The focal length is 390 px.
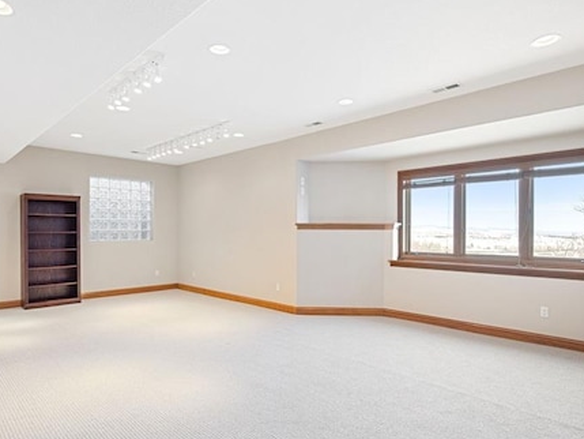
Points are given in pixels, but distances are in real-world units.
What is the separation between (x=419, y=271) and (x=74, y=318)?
4812 mm

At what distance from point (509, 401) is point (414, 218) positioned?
10.6 ft

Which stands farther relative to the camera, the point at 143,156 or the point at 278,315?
the point at 143,156

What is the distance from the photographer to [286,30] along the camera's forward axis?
2.71 metres

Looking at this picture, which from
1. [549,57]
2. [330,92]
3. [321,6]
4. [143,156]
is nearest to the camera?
[321,6]

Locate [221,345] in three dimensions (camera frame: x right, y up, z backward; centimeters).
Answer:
(-77, -137, -420)

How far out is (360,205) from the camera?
6.15m

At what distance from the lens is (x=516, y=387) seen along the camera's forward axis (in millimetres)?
3174

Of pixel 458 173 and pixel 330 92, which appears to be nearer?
pixel 330 92

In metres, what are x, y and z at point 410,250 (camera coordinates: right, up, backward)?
(1.73, -0.46, -5.87)

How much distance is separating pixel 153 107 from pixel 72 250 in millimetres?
3598

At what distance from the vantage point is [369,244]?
5.78m

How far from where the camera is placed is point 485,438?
2.40m

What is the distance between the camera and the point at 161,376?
329 cm

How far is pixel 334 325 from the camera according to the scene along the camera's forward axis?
5157mm

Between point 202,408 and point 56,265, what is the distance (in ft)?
16.5

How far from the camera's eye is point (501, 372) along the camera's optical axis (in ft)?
11.5

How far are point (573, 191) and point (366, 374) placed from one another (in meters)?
3.18

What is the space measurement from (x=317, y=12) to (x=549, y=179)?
366 cm

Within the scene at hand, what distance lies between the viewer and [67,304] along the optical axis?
6237 millimetres

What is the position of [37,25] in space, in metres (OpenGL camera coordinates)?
(-1.30, 0.99, -1.99)

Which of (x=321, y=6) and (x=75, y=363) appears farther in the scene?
(x=75, y=363)

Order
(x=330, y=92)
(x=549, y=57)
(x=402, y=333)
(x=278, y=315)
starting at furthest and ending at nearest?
(x=278, y=315)
(x=402, y=333)
(x=330, y=92)
(x=549, y=57)
